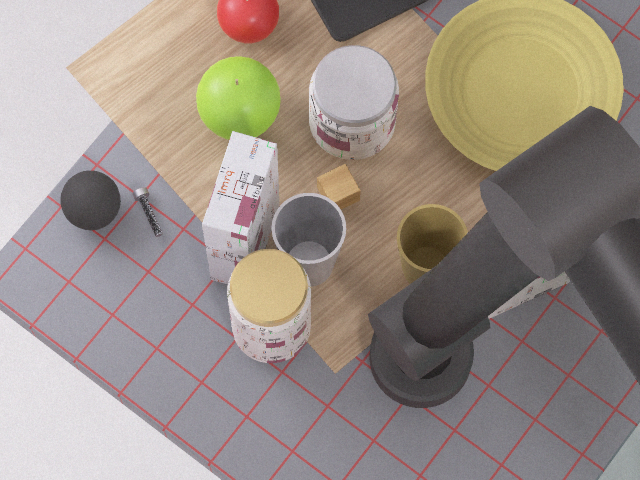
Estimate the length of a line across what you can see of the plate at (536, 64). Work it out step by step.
True size ≈ 18.9 cm
Opposite edges: (431, 109), (606, 35)
Size in pixels = √((606 − 431)² + (109 − 35)²) = 190 px
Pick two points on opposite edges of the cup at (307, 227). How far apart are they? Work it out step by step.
True size ≈ 7.0 cm
Opposite edges: (284, 202), (336, 259)
Size in pixels = √((336 − 284)² + (259 − 202)²) = 77 px
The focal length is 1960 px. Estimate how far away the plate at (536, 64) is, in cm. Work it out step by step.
Distance from the camera = focal length × true size / size in pixels = 1960 × 18.9 / 190 = 195.0 cm
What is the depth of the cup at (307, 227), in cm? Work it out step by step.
Distance from the camera = focal length × true size / size in pixels = 1960 × 7.0 / 77 = 178.2 cm
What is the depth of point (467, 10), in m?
1.92
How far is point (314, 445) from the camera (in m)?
1.81
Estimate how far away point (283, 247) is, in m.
1.83
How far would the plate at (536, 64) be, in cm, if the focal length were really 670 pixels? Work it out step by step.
Distance from the camera = focal length × true size / size in pixels = 670 × 18.9 / 190 = 66.6 cm
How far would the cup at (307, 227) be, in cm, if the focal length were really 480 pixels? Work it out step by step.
Distance from the camera = focal length × true size / size in pixels = 480 × 7.0 / 77 = 43.6 cm
